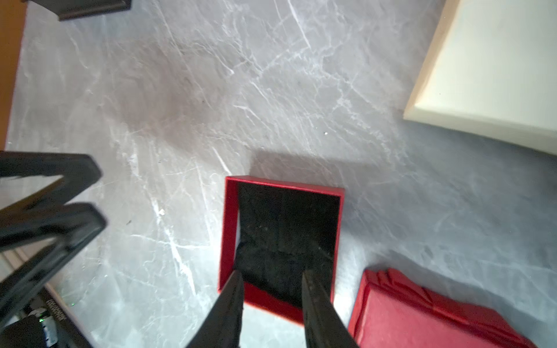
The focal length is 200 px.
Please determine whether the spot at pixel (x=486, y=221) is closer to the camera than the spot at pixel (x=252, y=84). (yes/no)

yes

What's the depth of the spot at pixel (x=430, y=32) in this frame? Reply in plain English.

The spot at pixel (x=430, y=32) sits about 12.4 cm away.

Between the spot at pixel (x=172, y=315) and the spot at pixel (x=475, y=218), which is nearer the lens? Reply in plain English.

That would be the spot at pixel (x=475, y=218).

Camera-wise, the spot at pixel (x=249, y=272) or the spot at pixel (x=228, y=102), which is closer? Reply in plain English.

The spot at pixel (x=249, y=272) is closer to the camera.

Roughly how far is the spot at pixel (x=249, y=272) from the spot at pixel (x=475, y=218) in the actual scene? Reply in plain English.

They're about 14.9 cm apart.

